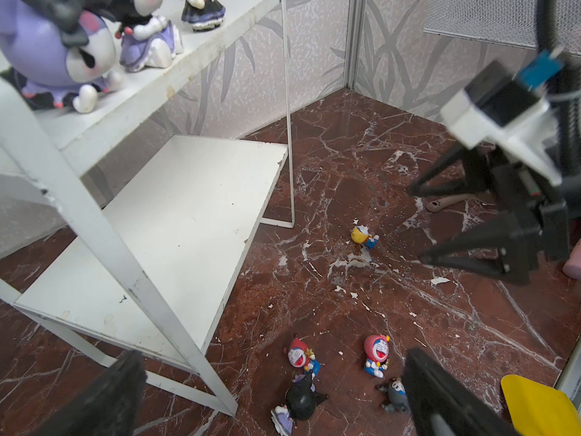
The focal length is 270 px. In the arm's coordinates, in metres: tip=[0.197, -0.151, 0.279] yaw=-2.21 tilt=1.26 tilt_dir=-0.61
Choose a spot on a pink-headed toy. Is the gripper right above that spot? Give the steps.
Pink-headed toy: pixel (376, 343)
Spot straight below the gripper: below the picture
Error right in the picture: about 0.109 m
Error up in the picture: about 0.097 m
Picture right, in the arm's axes = (cos(yaw), sin(yaw)) = (cos(-2.21), sin(-2.21)) = (-0.597, -0.803)
Picture up, in the arm's axes = (-sin(yaw), cos(yaw)) = (0.803, -0.597)
Move = error right * picture right + error up * picture up = 0.109 * (-0.597, -0.803) + 0.097 * (0.803, -0.597) = (0.013, -0.145) m
Target = tip + move = (0.197, -0.151) + (0.013, -0.145) = (0.210, -0.296) m
Length of the move = sqrt(0.013^2 + (-0.145)^2) = 0.146 m
Lined up (within 0.02 m)? 0.146 >= 0.02, so no
